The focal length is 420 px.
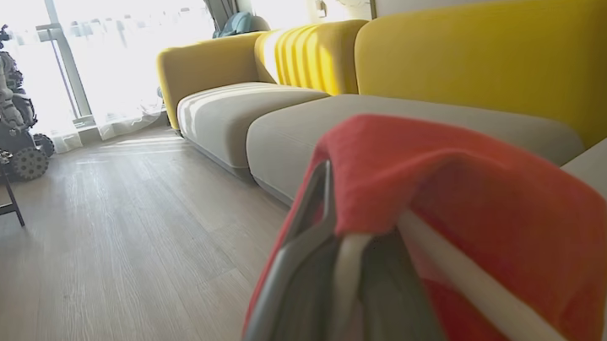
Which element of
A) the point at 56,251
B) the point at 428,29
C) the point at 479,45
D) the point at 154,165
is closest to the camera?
the point at 479,45

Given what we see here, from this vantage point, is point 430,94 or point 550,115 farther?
point 430,94

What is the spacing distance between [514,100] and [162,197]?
1702 mm

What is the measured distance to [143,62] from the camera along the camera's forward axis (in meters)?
3.810

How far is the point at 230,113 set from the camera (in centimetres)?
200.3

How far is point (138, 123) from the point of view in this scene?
3.823 metres

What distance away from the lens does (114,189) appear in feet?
8.005

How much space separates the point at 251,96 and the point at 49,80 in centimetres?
231.7

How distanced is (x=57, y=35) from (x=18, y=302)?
2.760 metres

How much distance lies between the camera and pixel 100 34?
363.6 centimetres

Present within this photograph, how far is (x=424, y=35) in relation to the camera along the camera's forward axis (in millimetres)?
1502

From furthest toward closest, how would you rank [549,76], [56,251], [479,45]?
[56,251] > [479,45] > [549,76]

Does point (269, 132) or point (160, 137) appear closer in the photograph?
point (269, 132)

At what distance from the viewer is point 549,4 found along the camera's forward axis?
106.7cm

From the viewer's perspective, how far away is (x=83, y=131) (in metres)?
3.628

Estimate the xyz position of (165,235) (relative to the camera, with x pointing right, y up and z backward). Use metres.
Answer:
(-0.538, -0.253, -1.732)

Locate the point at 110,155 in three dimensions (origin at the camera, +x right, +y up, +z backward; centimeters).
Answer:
(-141.8, 11.9, -321.4)

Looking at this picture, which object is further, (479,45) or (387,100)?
(387,100)

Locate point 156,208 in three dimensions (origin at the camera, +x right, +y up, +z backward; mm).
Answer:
(-678, -173, -2036)

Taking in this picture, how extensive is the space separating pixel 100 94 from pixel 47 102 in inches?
15.18

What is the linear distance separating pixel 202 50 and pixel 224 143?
1.182 m

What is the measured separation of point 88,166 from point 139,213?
129.4 cm

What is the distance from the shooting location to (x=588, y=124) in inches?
40.45
